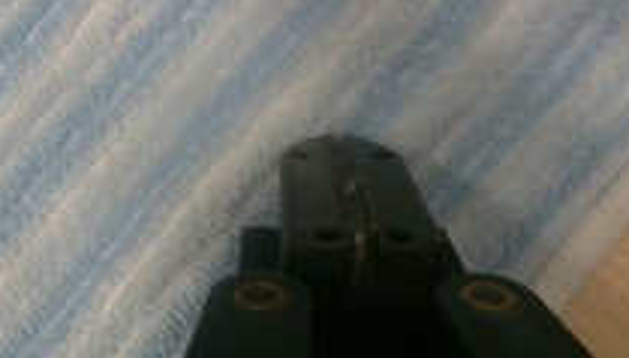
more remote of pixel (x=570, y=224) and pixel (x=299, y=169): pixel (x=570, y=224)
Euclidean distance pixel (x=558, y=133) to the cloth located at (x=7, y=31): 3.8 inches
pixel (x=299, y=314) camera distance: 2.7 inches
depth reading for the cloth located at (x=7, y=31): 4.4 inches
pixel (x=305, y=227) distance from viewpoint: 3.1 inches
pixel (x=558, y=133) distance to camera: 4.5 inches
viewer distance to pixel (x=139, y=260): 4.3 inches
